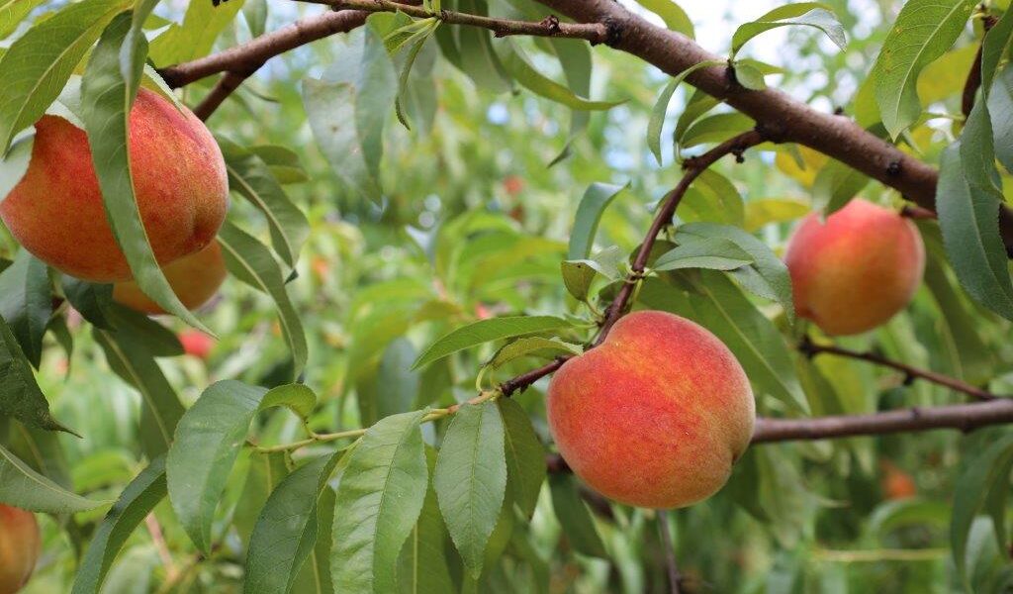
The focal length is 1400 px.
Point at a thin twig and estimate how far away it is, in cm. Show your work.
Pixel: (899, 367)
Endpoints: (802, 341), (995, 395)
Size in the image = √((995 − 802)² + (395 − 341)²) = 200 px
Actual size ≈ 10.2 cm
Depth = focal length × actual size ÷ size in the image = 1400 × 10.2 ÷ 200 = 71.4 cm
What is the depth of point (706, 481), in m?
0.505
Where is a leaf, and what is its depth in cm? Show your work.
Pixel: (115, 155)
Endpoints: (102, 34), (166, 310)
Size in the image = √((166 − 102)² + (310 − 34)²) = 283 px
Actual size ≈ 8.9 cm
Depth = focal length × actual size ÷ size in the image = 1400 × 8.9 ÷ 283 = 44.0 cm
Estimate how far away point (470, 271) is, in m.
0.849
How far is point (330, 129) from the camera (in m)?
0.469
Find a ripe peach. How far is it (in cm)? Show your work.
Pixel: (653, 413)
Endpoints: (550, 423), (753, 400)
Size in the image = √((753 − 550)² + (423 − 400)²) = 204 px
Actual size ≈ 7.4 cm
Depth = focal length × actual size ÷ size in the image = 1400 × 7.4 ÷ 204 = 50.8 cm
